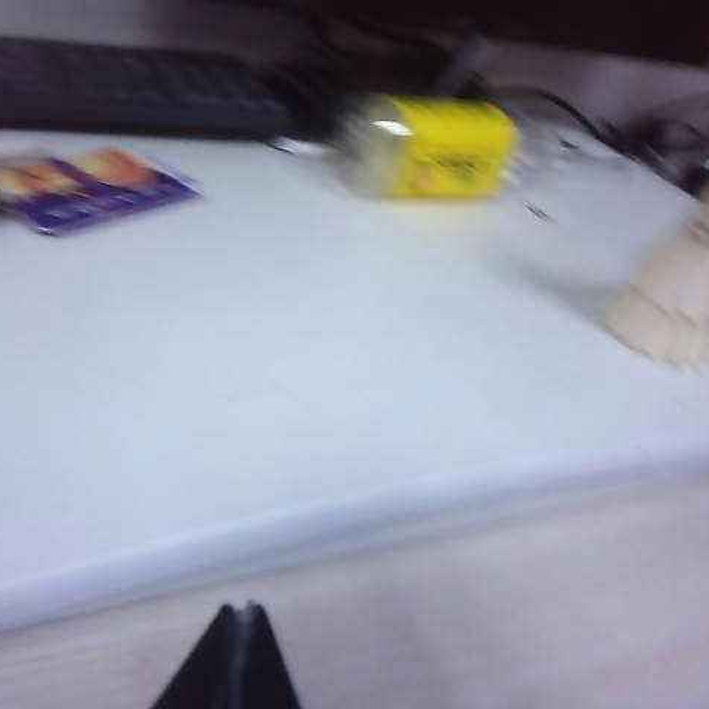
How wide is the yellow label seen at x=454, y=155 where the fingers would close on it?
I'd put it at 6.0 cm.
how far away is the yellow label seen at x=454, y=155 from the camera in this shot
The yellow label seen at x=454, y=155 sits about 43.1 cm away.
